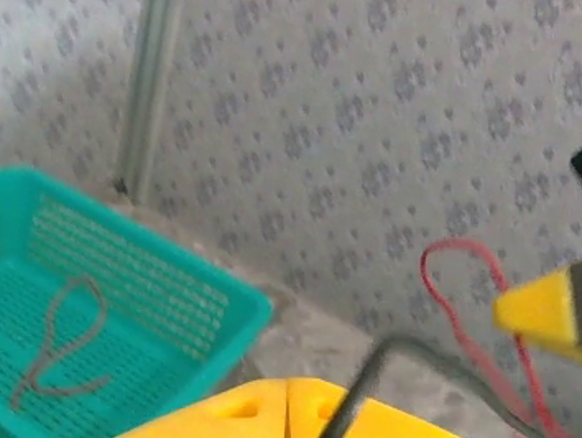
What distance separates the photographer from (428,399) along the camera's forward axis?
72.8cm

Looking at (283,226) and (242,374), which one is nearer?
(242,374)

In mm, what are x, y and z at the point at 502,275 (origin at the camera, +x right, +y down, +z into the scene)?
(245, 65, 762)

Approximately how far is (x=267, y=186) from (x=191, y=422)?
2.661 feet

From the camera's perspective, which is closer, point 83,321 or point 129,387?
point 129,387

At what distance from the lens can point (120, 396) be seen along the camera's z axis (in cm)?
60.9

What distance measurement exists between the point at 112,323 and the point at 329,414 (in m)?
0.638

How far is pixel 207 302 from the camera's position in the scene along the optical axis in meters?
0.645

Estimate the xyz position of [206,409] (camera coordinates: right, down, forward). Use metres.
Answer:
(-0.011, 0.024, 0.082)

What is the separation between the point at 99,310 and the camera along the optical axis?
2.277 feet

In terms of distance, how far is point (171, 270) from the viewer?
25.78 inches

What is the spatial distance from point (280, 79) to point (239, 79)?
6.4 centimetres

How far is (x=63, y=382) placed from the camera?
604mm

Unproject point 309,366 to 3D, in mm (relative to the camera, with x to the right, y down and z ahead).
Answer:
(20, 160, 720)

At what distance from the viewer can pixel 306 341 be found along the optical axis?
0.755m

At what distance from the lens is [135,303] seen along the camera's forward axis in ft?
2.228

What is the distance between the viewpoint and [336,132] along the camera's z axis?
0.809 m

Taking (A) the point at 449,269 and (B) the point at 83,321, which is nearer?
(B) the point at 83,321

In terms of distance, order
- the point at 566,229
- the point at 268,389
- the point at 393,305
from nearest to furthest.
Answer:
the point at 268,389 < the point at 566,229 < the point at 393,305

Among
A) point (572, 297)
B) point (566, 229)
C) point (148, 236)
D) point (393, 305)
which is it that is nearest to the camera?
point (572, 297)

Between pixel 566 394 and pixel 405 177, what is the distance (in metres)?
0.312

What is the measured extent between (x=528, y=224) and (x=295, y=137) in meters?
0.305

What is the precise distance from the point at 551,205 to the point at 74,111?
0.598 meters
